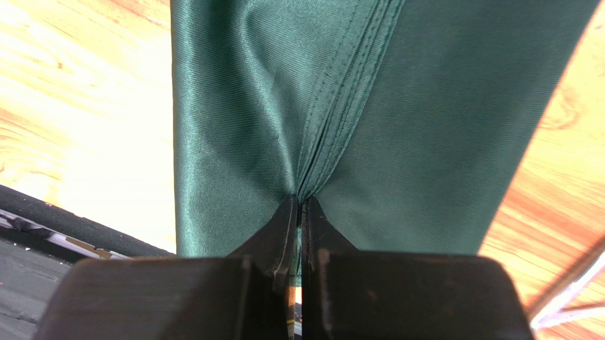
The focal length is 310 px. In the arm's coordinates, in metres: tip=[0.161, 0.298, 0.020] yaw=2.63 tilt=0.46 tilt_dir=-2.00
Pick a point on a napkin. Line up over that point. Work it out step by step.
Napkin: pixel (398, 106)
Spot straight below the gripper: (297, 203)
Offset right in the picture ≈ 0.043 m
Offset up in the picture ≈ 0.047 m
Picture right, in the arm's axes = (cos(yaw), sin(yaw)) = (cos(2.63), sin(2.63)) = (-0.872, 0.490)
Picture up, in the arm's axes = (-sin(yaw), cos(yaw)) = (-0.490, -0.872)
Move = offset right * picture right + offset up * picture up = 0.043 * (-0.872, 0.490) + 0.047 * (-0.490, -0.872) = (-0.061, -0.020) m
Target = tip + move = (0.161, 0.298) + (-0.061, -0.020) = (0.100, 0.278) m
Length of the move = sqrt((-0.061)^2 + (-0.020)^2) = 0.064 m
Lined up before moving (within 0.02 m)? 0.064 >= 0.02, so no
